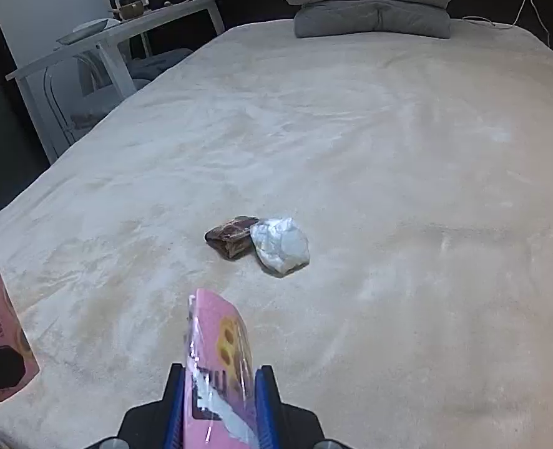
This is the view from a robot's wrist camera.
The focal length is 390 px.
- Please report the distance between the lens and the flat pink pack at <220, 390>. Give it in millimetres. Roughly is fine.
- 101 millimeters.
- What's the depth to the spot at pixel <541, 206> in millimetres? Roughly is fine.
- The spot at pixel <541, 206> sits about 395 millimeters away.
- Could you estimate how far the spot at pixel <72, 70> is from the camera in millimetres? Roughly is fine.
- 1566 millimeters from the camera.
